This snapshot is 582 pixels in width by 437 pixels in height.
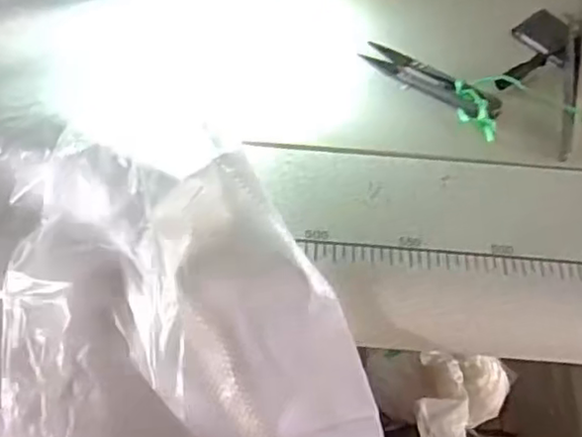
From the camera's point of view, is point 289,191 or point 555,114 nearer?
point 289,191

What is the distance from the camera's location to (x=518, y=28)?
0.469 meters

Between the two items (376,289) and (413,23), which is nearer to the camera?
(376,289)

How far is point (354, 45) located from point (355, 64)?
0.017 meters

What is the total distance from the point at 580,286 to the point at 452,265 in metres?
0.069

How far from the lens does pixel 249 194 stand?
0.356 metres

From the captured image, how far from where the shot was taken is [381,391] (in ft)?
1.821

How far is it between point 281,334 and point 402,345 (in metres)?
0.064

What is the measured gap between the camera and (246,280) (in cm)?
35.1

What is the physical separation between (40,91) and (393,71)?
220 millimetres

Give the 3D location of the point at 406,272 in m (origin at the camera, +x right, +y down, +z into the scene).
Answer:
(0.060, 0.028, 0.356)

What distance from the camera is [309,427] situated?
13.85 inches

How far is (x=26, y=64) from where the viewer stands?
0.412 metres

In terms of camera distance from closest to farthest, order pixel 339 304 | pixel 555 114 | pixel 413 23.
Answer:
pixel 339 304 → pixel 555 114 → pixel 413 23

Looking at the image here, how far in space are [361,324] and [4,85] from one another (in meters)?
0.250

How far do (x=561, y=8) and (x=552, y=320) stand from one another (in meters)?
0.246

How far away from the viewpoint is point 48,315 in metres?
0.344

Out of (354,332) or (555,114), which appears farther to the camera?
(555,114)

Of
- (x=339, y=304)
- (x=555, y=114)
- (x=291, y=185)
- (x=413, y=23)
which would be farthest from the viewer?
(x=413, y=23)

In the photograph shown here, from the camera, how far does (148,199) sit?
33.7 cm

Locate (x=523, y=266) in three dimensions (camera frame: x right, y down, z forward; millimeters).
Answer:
(124, 25, 362)

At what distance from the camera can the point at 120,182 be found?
34.2 cm

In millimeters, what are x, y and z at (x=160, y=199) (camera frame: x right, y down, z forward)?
(-64, -9, 338)
